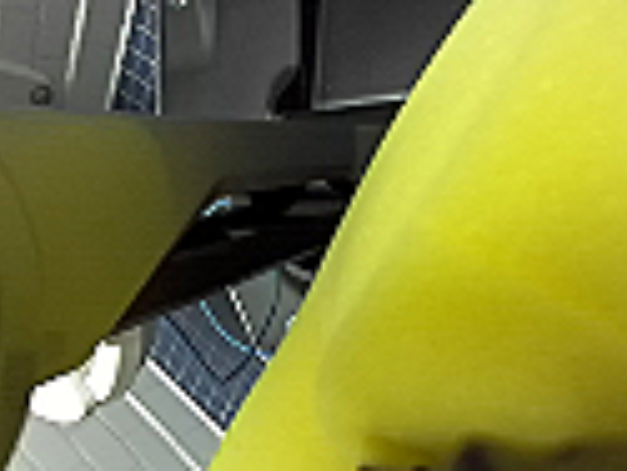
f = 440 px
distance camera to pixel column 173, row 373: 113 centimetres
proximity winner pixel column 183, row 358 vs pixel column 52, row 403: pixel column 52, row 403
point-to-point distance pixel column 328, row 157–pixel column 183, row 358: 98 centimetres
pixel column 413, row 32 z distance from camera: 45 centimetres
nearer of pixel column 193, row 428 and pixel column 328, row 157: pixel column 328, row 157
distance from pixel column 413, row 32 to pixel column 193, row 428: 99 centimetres
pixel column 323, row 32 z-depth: 51 centimetres
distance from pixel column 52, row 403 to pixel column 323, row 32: 62 centimetres
